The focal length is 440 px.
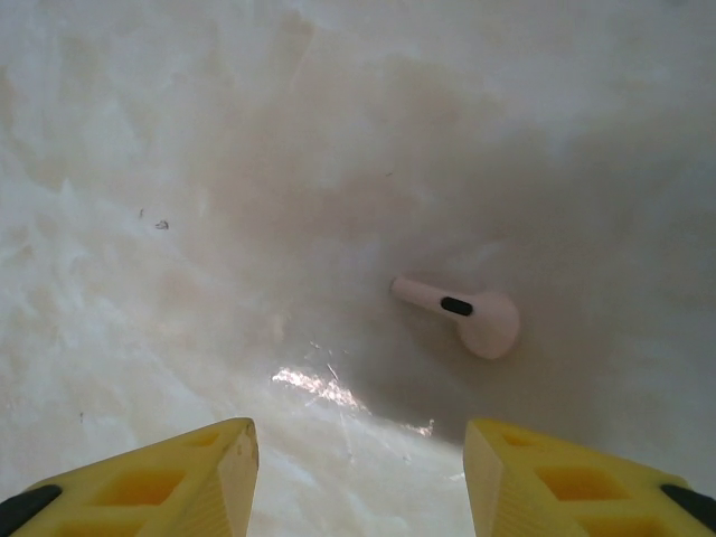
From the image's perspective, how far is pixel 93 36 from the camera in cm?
14.5

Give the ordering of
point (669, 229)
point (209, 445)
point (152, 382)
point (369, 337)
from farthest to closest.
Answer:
point (152, 382)
point (369, 337)
point (669, 229)
point (209, 445)

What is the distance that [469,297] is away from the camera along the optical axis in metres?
0.111

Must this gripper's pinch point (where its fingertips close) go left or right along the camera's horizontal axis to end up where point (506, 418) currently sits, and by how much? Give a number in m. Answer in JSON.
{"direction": "right", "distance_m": 0.037}

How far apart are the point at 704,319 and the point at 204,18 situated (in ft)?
0.509

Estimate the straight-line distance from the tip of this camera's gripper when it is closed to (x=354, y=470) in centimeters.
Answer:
4.1

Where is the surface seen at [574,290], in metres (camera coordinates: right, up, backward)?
(0.052, -0.004, -0.105)

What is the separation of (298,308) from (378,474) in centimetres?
5.3

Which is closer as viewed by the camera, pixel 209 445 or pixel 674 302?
pixel 209 445

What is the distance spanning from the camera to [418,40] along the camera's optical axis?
112mm

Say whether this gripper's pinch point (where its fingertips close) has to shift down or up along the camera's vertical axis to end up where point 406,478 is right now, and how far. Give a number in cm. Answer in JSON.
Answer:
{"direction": "down", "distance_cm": 2.2}

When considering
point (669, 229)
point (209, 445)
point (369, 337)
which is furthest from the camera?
point (369, 337)

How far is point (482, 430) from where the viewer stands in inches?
3.25

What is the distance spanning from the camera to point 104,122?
0.146 m

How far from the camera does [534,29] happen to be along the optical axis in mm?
103

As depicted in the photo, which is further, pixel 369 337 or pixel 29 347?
pixel 29 347

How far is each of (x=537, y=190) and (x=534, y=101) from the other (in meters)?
0.021

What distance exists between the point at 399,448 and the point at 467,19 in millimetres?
114

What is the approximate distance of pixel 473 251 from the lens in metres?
0.112

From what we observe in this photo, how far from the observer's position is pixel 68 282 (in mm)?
158

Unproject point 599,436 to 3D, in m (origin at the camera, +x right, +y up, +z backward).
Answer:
(0.059, -0.040, -0.106)

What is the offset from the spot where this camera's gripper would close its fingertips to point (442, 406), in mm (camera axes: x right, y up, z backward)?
(22, 0, -25)

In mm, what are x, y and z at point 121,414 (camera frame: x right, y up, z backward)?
(-84, -50, -155)

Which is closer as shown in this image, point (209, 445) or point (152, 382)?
point (209, 445)

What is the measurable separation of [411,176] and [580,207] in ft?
0.137

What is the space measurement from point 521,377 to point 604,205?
1.81 inches

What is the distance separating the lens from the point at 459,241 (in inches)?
4.45
